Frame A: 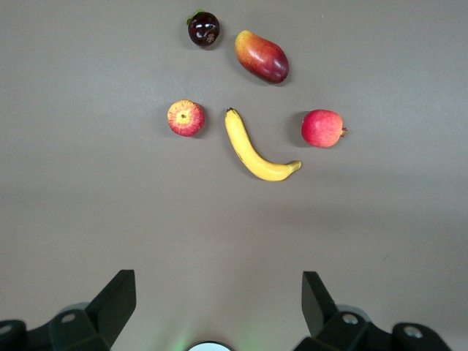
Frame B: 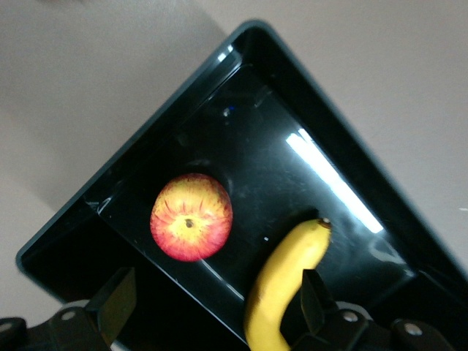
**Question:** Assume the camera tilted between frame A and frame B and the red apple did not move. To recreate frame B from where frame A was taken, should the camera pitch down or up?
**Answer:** up

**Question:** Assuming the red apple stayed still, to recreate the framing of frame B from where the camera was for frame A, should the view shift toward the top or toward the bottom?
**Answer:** toward the top

